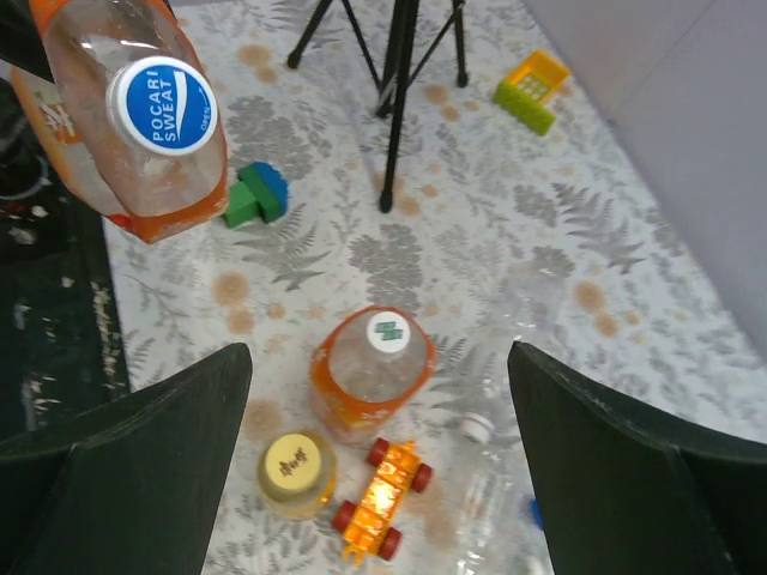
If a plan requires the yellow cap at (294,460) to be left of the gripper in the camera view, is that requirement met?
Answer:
yes
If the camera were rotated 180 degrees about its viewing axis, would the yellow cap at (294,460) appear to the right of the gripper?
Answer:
yes
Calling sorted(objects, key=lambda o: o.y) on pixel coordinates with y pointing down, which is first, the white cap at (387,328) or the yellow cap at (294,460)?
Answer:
the white cap
